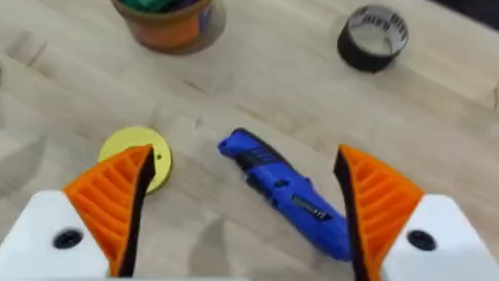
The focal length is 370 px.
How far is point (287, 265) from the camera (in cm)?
45.5
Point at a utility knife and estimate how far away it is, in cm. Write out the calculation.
Position in the image: (287, 192)
Edges: (276, 209), (307, 177)
Span in pixels = √((307 - 276)² + (209 - 177)²) = 45 px
Real span ≈ 5.3 cm
Depth = focal length · real span / span in pixels = 370 · 5.3 / 45 = 43.6 cm
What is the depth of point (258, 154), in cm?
45.8
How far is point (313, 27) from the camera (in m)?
0.567
